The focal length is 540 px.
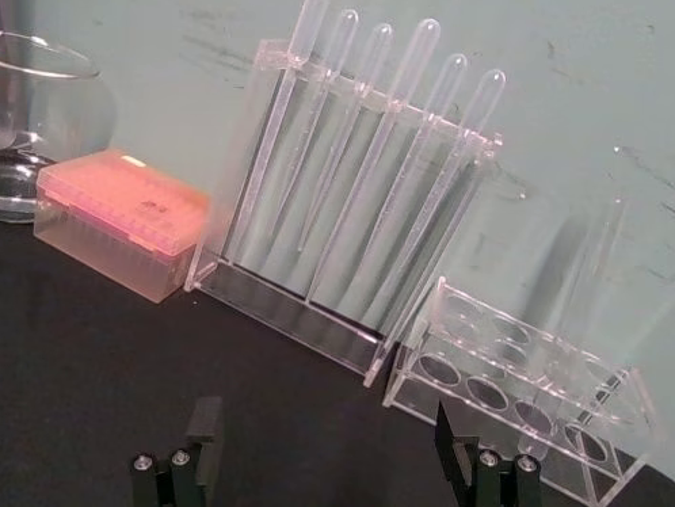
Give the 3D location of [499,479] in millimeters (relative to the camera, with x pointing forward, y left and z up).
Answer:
(136, -40, -56)

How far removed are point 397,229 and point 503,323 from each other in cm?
10.6

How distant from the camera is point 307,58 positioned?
14.50 inches

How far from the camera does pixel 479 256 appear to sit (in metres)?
0.404

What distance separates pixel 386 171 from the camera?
389mm

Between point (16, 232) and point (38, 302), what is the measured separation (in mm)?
83

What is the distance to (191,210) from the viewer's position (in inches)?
15.55

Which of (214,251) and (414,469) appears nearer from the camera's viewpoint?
(414,469)

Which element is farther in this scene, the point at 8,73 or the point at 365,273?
the point at 365,273

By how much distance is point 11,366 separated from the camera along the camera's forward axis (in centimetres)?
27.7

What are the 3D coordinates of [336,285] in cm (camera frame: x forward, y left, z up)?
(43.6, 0.1, -2.6)

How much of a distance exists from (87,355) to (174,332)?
2.38 inches

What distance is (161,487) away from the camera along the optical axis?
0.432 ft

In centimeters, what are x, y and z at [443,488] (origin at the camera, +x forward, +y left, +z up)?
(32.7, -6.4, -14.2)

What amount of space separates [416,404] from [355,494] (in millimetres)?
94

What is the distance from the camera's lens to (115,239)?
1.175ft

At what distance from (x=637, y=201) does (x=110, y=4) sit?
0.410 meters

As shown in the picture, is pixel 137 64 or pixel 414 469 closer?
pixel 414 469

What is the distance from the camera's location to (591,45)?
0.335m

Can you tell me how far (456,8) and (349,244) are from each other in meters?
0.181

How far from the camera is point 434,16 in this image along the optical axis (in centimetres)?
35.0
